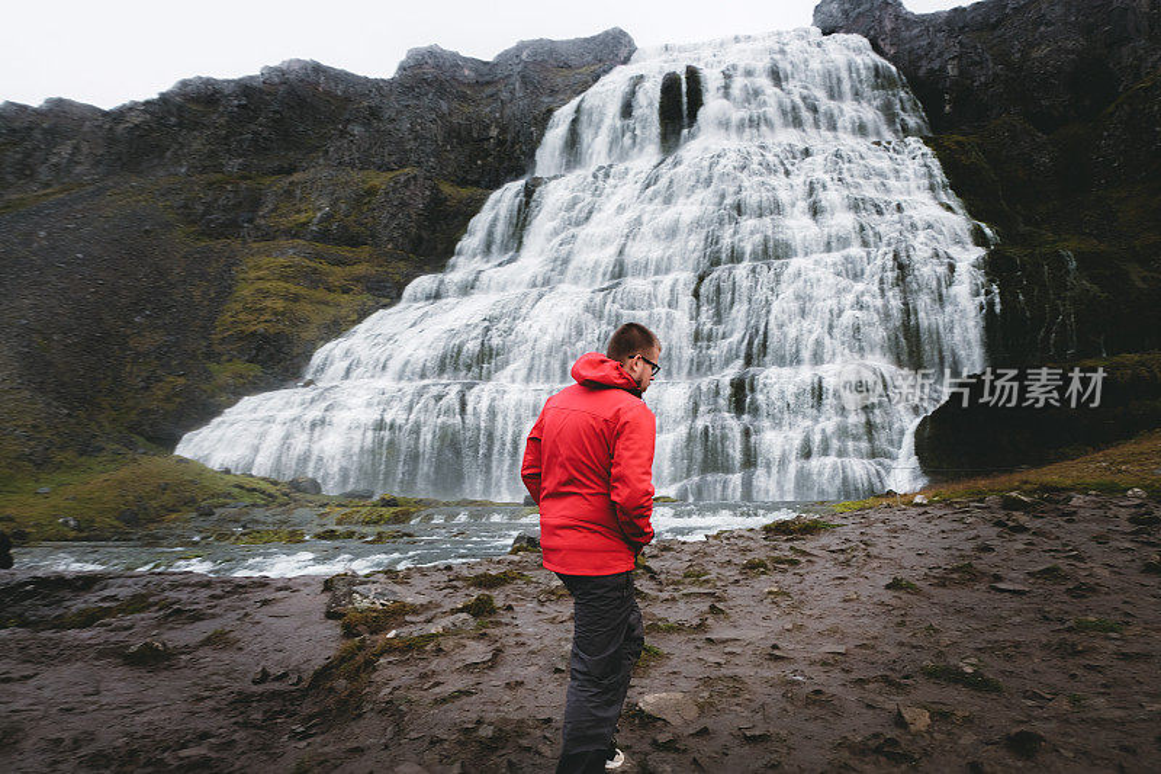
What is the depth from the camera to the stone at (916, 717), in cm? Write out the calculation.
Edges: (897, 719), (931, 719)
Real span parallel to the image plane ≈ 19.3 cm
Span in the image = 931 - 897 = 34 px
Focal length ≈ 570 px
Distance = focal length * real span / span in the image = 570 * 19.3 / 34 = 323.6 cm
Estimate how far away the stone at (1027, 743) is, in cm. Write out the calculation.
Edges: (1004, 742), (1045, 742)
Real span parallel to the image plane ≈ 20.1 cm
Span in the image = 1045 - 1004 = 41 px
Distance = focal length * real span / span in the image = 570 * 20.1 / 41 = 279.4 cm
